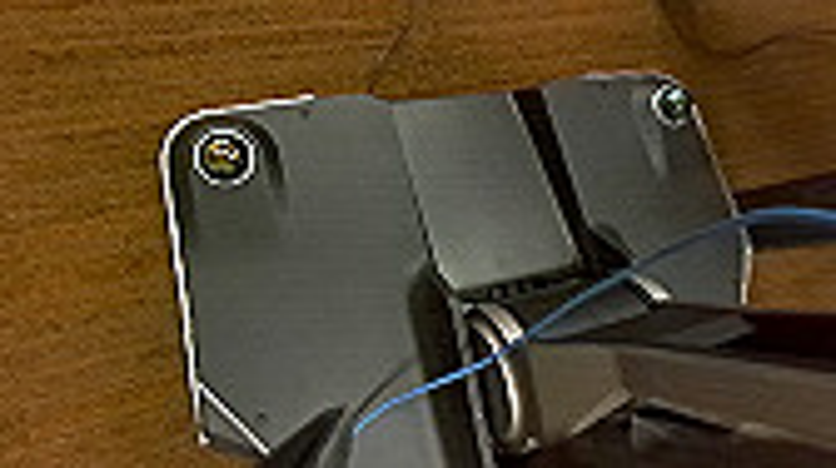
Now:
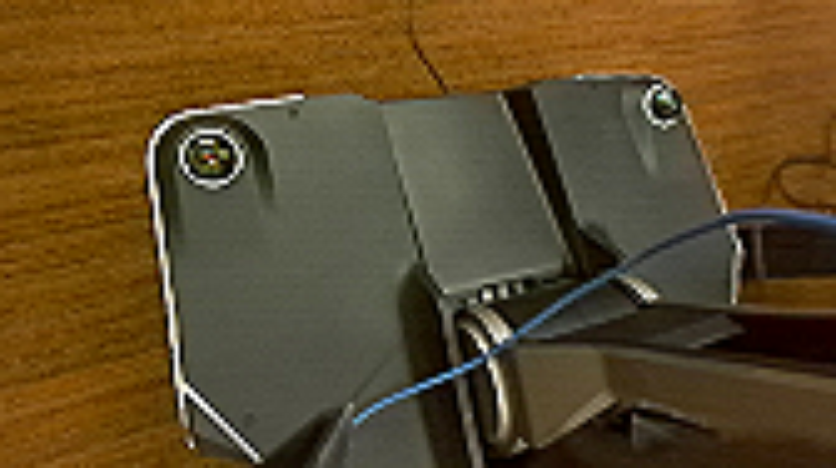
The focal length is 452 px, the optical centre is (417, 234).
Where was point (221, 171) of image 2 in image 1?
[233, 171]
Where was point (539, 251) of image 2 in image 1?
[549, 251]
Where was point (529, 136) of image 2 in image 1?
[539, 137]
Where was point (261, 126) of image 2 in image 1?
[273, 126]
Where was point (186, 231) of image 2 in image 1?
[201, 230]
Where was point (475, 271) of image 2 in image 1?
[484, 270]
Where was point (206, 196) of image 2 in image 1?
[220, 196]
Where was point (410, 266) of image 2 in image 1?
[420, 265]
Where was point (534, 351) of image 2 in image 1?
[547, 350]
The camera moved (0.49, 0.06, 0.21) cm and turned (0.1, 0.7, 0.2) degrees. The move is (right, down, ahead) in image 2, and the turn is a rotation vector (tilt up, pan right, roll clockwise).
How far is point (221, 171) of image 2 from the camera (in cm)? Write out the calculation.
In image 1: (233, 171)
Lens distortion: small
With the camera's turn undone = (233, 171) rotated by (-0.1, -0.7, -0.2) degrees = (226, 172)
Disparity in x = 226 − 221 = 5 px, too small to triangulate
Estimated depth ≈ 40.9 cm
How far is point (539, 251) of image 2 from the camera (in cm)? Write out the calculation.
In image 1: (549, 251)
Lens distortion: small
With the camera's turn undone = (549, 251) rotated by (-0.1, -0.7, -0.2) degrees = (543, 251)
Disparity in x = 543 − 539 = 4 px, too small to triangulate
Estimated depth ≈ 51.8 cm
